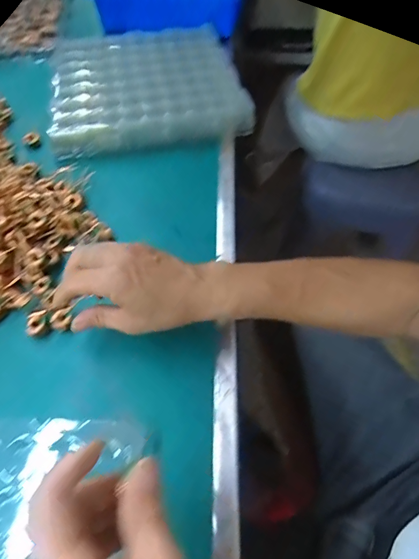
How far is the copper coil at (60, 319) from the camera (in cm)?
37.6
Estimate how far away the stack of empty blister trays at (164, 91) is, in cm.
60.0
